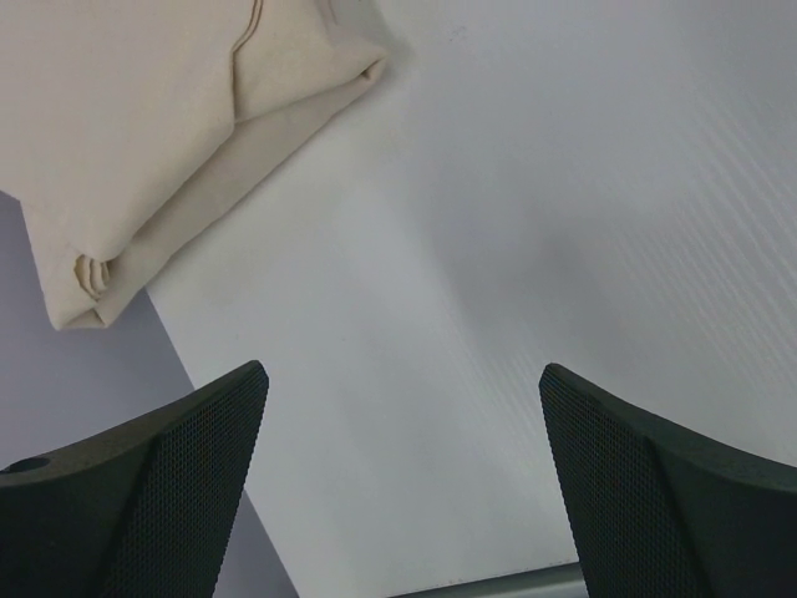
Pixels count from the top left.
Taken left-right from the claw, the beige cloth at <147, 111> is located 12.5 centimetres to the left.
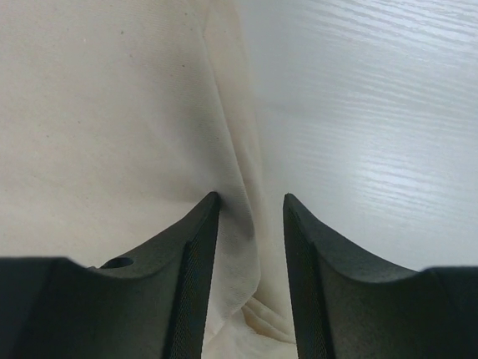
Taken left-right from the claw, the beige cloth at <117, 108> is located 7.1 centimetres to the left.
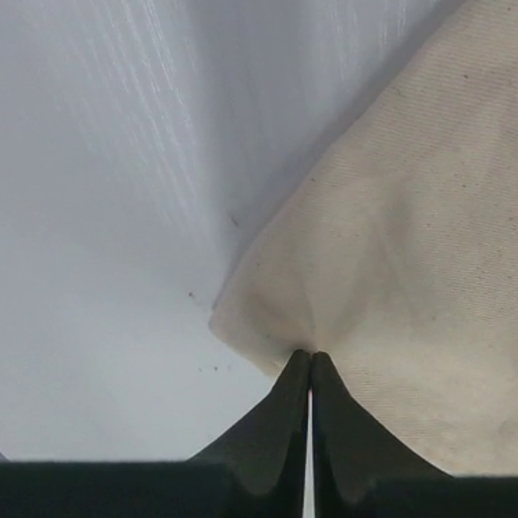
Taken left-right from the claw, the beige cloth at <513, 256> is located 4.8 centimetres to the right.
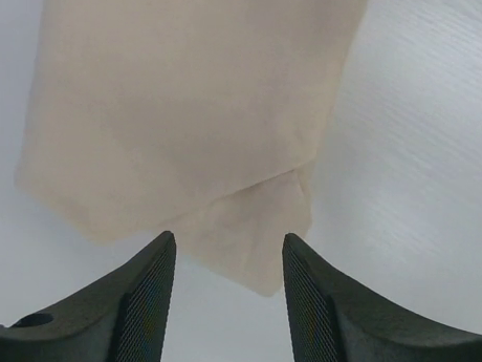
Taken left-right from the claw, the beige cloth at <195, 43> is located 2.8 centimetres to the left.
